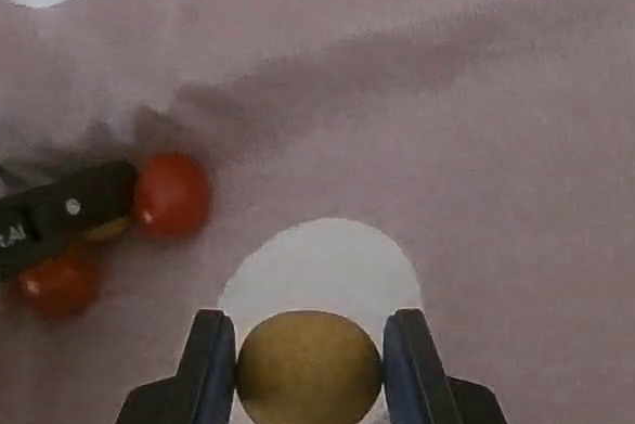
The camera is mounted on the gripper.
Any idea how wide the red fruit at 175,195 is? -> Approx. 2.6 centimeters.
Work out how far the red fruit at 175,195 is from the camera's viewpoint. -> Approx. 21.5 centimeters.
